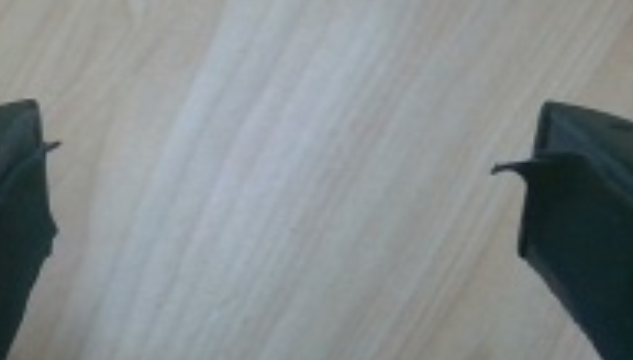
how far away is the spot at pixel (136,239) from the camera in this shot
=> 21.4 cm
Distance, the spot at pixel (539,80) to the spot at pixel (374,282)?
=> 7.6 cm
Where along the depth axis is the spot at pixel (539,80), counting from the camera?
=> 21.5 cm
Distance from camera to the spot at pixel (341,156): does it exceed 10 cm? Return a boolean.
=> true
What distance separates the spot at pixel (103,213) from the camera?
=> 21.9 cm
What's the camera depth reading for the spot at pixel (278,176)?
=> 21.5 cm
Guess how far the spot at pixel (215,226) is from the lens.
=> 21.2 cm
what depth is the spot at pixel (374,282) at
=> 19.8 cm
